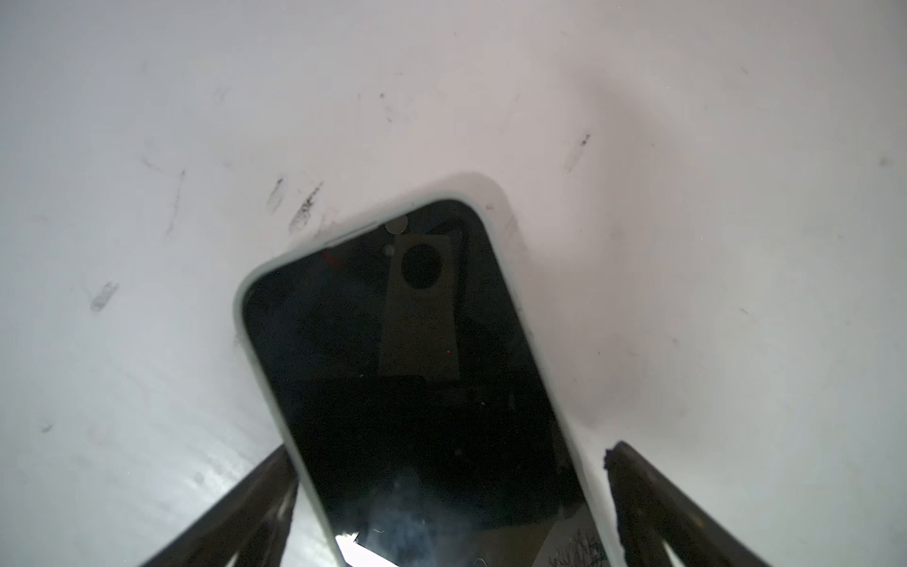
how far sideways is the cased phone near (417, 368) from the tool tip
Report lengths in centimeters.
1.0 left
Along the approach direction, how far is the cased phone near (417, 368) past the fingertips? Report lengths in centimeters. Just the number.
0.9
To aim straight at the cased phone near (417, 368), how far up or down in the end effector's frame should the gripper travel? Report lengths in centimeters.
2.4 up
